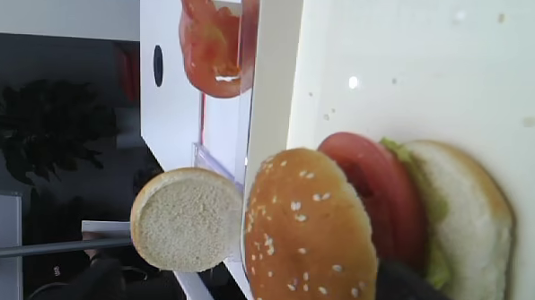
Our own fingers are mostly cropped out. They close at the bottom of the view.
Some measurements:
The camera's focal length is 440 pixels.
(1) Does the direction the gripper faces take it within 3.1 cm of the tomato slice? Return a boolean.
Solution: false
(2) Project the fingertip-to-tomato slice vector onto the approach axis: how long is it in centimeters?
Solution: 4.4 cm
